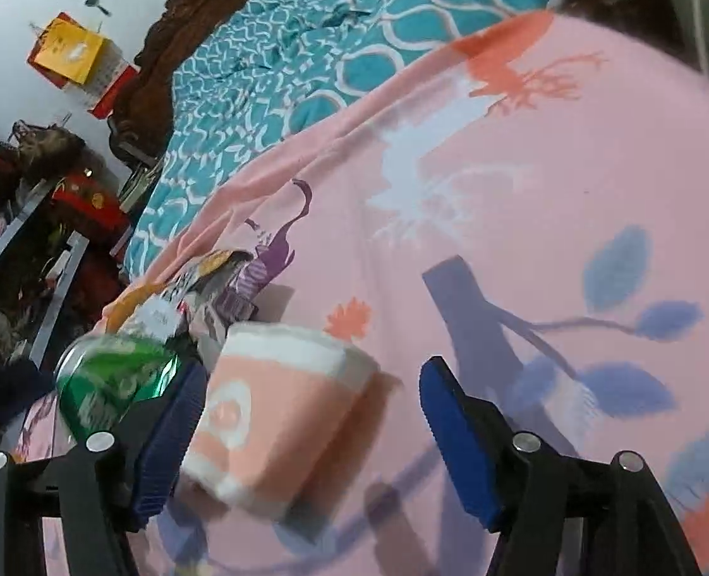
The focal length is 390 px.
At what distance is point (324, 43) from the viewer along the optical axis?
807 mm

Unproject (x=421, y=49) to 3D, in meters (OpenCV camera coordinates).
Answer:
(0.090, -0.292, 0.412)

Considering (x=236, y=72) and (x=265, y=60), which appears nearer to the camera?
(x=265, y=60)

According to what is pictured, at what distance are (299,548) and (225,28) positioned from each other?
2.130 m

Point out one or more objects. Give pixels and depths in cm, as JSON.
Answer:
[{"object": "green can", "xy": [109, 377], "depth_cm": 18.4}, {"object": "pink paper cup", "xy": [273, 421], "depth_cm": 15.0}]

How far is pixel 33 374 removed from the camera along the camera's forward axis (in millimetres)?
151

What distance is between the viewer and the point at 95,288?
1728mm

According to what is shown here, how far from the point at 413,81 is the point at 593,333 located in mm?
308

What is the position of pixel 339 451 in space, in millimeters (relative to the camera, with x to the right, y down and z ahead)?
(-6, 76, 170)

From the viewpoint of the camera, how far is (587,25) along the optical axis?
226 mm

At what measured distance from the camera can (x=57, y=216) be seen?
1592 millimetres

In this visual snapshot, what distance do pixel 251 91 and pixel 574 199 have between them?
101.8 cm

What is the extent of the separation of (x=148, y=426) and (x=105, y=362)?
0.142 m

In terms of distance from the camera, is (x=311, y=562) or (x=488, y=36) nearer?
(x=311, y=562)

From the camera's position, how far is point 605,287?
0.447 ft

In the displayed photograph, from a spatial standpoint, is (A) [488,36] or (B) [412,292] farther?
(A) [488,36]

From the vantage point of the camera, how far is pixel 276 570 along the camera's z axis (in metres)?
0.145

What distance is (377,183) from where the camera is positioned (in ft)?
0.956
